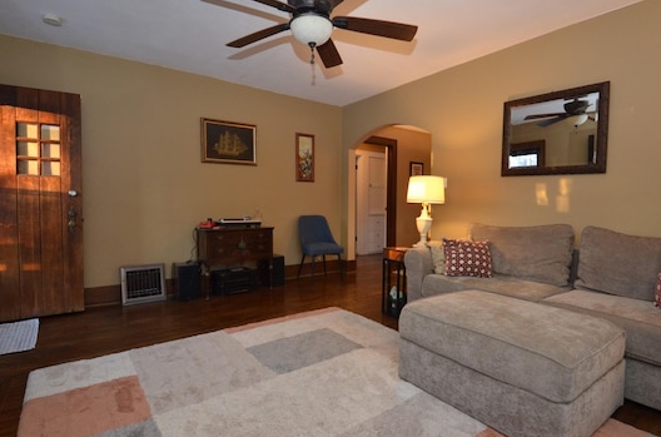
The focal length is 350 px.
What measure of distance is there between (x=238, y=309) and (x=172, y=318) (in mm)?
614

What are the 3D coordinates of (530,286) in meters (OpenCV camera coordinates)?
(1.57, 0.53, 2.65)

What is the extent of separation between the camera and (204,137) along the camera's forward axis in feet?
14.6

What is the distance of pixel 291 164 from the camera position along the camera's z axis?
5174 mm

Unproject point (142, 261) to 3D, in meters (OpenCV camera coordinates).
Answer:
(-2.15, 0.49, 4.15)

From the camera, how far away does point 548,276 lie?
2755 mm

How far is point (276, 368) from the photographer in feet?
7.75

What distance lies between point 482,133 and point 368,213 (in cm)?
379

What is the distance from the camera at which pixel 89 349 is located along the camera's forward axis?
278cm

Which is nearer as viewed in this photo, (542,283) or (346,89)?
(542,283)

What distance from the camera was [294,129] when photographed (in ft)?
16.9

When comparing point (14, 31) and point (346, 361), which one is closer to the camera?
point (346, 361)

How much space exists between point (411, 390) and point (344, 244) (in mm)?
3624

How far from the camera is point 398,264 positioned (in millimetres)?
3376

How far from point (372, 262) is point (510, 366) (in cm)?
481

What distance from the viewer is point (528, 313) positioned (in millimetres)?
1858

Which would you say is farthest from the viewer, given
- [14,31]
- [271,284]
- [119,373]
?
[271,284]

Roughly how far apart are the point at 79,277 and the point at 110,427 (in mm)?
2348

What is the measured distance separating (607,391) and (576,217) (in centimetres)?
170

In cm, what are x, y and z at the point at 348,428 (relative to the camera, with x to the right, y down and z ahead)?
(9, 103, 172)

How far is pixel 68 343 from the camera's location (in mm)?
2908

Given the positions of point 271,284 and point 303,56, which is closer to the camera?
point 303,56

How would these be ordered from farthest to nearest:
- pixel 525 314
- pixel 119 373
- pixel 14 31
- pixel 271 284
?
pixel 271 284 → pixel 14 31 → pixel 119 373 → pixel 525 314
